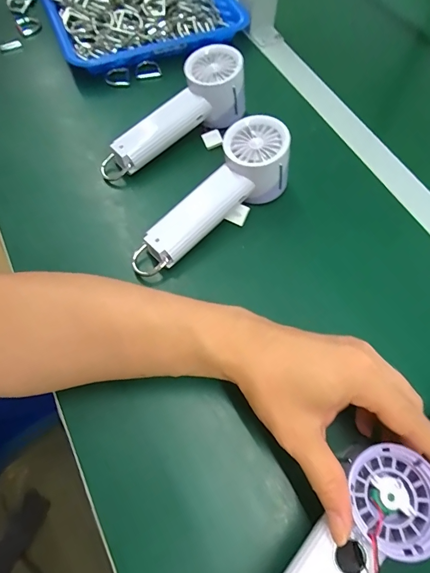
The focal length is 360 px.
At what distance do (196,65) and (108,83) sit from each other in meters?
0.143

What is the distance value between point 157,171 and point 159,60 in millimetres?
174

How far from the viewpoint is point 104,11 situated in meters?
0.478

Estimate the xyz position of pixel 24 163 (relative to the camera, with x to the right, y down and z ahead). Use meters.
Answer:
(-0.211, -0.136, 0.401)

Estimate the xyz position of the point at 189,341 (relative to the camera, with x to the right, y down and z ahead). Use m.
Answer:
(-0.017, 0.038, 0.248)

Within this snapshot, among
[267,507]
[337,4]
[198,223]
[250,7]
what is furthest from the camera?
[337,4]

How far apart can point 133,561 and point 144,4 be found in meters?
0.638

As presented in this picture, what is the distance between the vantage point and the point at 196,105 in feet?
1.315

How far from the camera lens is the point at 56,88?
0.541 m

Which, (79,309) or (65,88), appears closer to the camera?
(79,309)

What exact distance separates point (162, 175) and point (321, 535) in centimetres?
36.4

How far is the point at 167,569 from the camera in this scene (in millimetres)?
298

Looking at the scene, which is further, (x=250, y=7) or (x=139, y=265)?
(x=250, y=7)

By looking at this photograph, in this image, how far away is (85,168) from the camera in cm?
41.5

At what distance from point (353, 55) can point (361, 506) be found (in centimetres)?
89.4

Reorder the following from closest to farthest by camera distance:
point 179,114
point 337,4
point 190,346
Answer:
1. point 190,346
2. point 179,114
3. point 337,4

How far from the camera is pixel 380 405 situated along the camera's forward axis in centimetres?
22.1

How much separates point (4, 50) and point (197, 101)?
300 millimetres

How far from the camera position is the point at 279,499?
27.6 cm

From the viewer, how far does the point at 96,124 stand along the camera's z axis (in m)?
0.437

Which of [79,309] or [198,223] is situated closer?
[79,309]

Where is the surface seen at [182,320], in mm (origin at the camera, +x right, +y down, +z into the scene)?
(-23, 24, 256)

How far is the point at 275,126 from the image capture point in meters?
0.348
